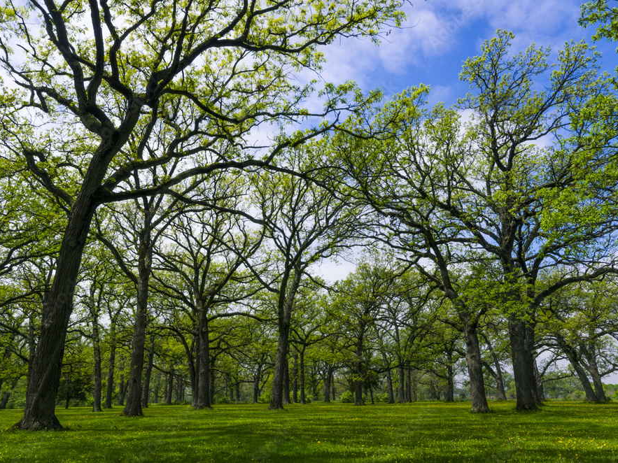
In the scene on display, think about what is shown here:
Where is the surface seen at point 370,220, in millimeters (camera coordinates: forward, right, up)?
(22517, 3853, 678)

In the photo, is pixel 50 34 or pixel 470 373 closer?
pixel 50 34

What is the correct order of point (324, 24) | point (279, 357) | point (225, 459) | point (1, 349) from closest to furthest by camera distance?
1. point (225, 459)
2. point (324, 24)
3. point (279, 357)
4. point (1, 349)

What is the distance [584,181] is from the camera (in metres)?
15.1

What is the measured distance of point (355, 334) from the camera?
41.4m

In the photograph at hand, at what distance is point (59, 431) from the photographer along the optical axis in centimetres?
1098

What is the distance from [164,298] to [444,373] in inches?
1747

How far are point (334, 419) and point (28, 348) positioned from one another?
49.3 metres

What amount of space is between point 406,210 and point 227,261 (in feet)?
54.2

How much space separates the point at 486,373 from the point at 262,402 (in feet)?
125

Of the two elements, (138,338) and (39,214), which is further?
(138,338)

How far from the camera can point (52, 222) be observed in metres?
19.1

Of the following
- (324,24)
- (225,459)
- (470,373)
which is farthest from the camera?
(470,373)

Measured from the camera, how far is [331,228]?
24.3 m

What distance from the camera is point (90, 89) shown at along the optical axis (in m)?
11.2

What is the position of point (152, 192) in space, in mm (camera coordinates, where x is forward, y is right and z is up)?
(11740, -5071, 1264)

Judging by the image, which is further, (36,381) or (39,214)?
(39,214)

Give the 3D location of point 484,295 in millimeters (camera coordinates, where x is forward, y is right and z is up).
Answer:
(17676, 8609, -3134)

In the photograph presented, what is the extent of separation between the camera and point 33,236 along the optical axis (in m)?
17.6

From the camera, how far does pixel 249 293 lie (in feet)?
96.9

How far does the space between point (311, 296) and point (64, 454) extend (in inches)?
1457

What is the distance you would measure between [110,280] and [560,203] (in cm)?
2592

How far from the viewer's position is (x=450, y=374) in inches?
2051
